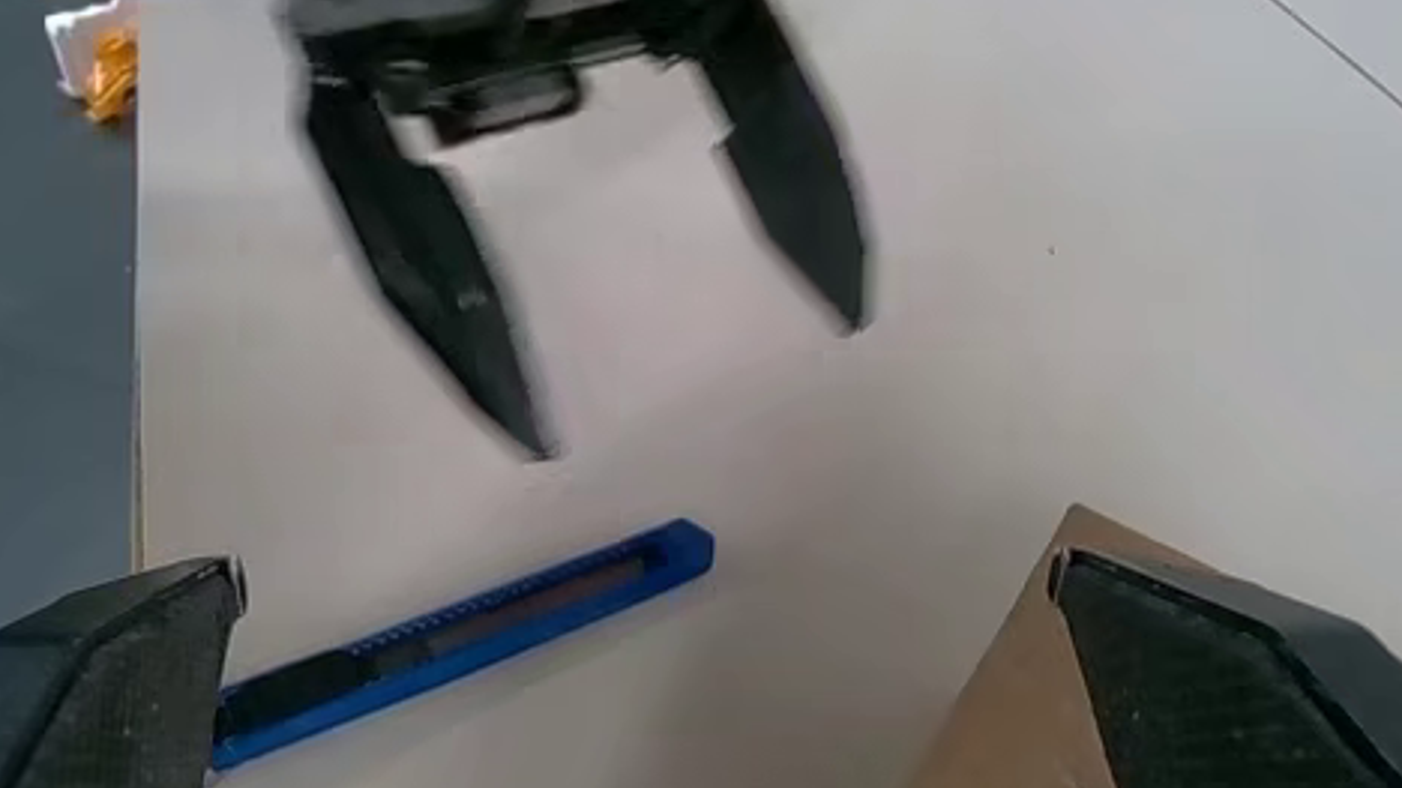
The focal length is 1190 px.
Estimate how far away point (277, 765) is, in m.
0.22
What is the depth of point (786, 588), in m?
0.25
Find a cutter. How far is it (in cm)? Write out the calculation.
Location: (462, 639)
Edges: (445, 606), (471, 673)
Size in pixels = sqrt((471 - 445)^2 + (673 - 606)^2) = 72 px
Actual size: about 1.5 cm
Depth = focal length * actual size / size in pixels = 1190 * 1.5 / 72 = 24.8 cm
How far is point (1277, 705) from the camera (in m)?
0.07
